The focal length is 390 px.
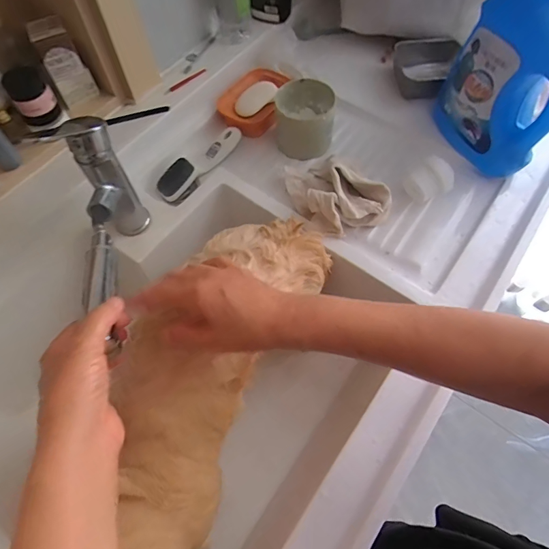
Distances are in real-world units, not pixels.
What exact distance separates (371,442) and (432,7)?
72.6 cm

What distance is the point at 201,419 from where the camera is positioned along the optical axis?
1.328 feet

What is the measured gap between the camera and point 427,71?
0.749 m

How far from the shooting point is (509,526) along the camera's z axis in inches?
49.15

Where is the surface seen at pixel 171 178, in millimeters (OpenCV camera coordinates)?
(-166, -155, 637)

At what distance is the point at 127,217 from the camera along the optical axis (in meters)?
0.555

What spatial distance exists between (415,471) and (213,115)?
4.345 feet

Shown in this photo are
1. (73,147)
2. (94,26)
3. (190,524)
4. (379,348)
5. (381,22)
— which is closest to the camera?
(379,348)

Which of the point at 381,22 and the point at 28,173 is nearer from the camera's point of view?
the point at 28,173

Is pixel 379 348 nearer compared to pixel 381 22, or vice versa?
pixel 379 348

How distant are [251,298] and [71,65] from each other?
46.5cm

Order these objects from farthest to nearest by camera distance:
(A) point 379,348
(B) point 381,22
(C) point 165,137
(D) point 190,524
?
(B) point 381,22 → (C) point 165,137 → (D) point 190,524 → (A) point 379,348

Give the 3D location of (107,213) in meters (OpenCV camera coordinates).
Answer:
(-0.199, -0.073, 0.470)

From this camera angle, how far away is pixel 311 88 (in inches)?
24.94

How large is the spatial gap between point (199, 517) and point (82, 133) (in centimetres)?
42.2

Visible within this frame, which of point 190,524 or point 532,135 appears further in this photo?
point 532,135

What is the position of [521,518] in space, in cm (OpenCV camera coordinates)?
(77.3, 76.3, 122.4)

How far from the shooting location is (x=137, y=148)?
2.039ft

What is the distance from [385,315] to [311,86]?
1.504 feet

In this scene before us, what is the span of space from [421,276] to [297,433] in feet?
1.136

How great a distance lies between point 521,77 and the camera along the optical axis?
503mm

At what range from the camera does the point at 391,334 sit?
31.2 cm

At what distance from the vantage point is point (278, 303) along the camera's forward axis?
1.130ft
